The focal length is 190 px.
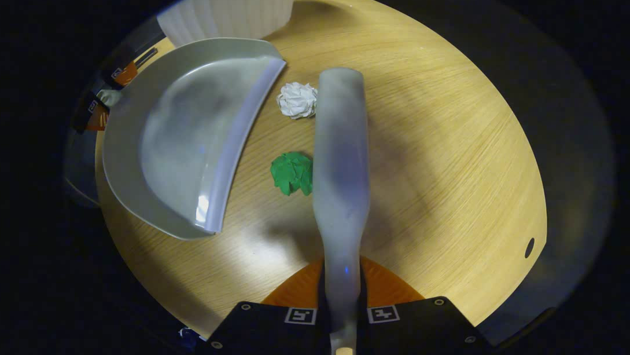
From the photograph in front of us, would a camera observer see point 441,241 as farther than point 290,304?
Yes

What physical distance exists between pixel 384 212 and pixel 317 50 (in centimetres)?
21.7

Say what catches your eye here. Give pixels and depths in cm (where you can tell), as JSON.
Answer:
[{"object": "white bin", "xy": [235, 8]}, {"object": "dustpan", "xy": [183, 142]}, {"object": "white ball", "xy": [297, 99], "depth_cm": 15.6}, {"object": "broom", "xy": [341, 159]}]

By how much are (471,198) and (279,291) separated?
220 millimetres

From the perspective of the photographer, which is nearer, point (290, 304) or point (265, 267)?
point (290, 304)

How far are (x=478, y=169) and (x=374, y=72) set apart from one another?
18.5cm

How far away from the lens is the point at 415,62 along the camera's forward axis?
17.5cm

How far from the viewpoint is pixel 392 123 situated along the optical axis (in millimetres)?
167

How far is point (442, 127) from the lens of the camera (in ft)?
0.55

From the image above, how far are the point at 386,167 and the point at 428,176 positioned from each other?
1.90 inches

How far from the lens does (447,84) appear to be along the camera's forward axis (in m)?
0.17

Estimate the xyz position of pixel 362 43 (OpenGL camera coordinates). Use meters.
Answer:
(0.054, 0.197, -0.174)

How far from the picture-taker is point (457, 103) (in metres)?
0.17

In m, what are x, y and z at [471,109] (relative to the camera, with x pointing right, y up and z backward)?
(0.213, 0.111, -0.173)

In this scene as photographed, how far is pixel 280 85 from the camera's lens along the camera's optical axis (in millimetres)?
169

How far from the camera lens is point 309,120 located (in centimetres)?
16.7

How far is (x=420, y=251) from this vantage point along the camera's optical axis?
154mm
